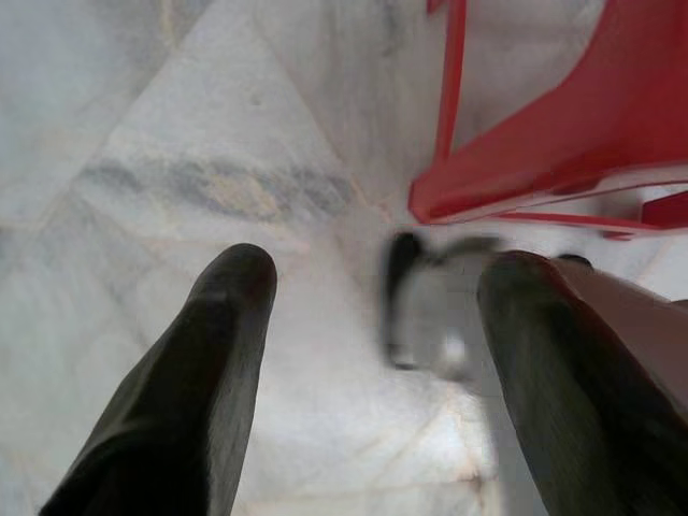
depth at the point at (338,442): 67 cm
depth at the point at (114,162): 64 cm
depth at the point at (17,354): 67 cm
depth at the point at (640,216): 64 cm
